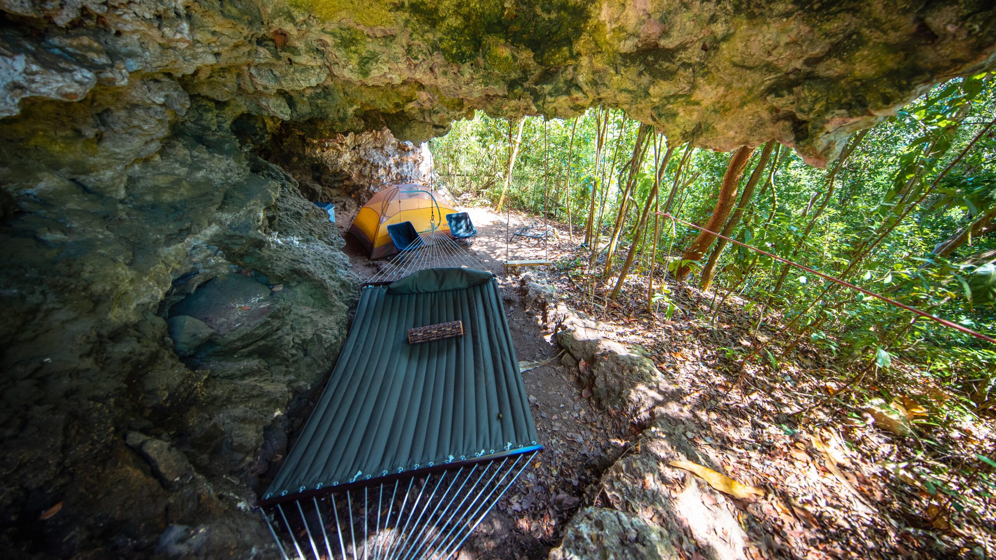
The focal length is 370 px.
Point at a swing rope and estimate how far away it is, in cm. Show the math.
Pixel: (546, 186)
Edges: (545, 119), (545, 259)
Size in the image = 259 − 119 = 140 px
True size ≈ 180.8 cm
Distance from the camera = focal length × true size / size in the image = 370 × 180.8 / 140 = 477.8 cm
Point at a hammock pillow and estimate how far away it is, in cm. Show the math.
Pixel: (439, 281)
Edges: (388, 287), (493, 275)
Size in the image = √((493 − 388)² + (287 − 275)²) = 106 px
True size ≈ 128.1 cm
Distance from the camera = focal length × true size / size in the image = 370 × 128.1 / 106 = 447.1 cm
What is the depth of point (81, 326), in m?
2.277
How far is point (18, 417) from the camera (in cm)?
199.2
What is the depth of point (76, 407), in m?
2.137
